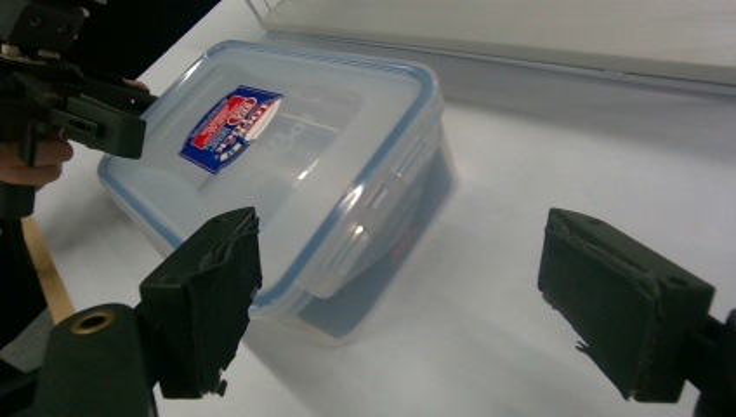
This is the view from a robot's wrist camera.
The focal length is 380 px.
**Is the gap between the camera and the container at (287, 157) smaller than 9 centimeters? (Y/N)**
N.

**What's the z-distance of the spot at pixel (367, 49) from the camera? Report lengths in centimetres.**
30.7

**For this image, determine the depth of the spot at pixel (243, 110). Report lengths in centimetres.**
19.0

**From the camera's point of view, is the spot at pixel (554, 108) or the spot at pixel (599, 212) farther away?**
spot at pixel (554, 108)

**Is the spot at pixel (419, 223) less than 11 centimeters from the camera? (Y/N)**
N.

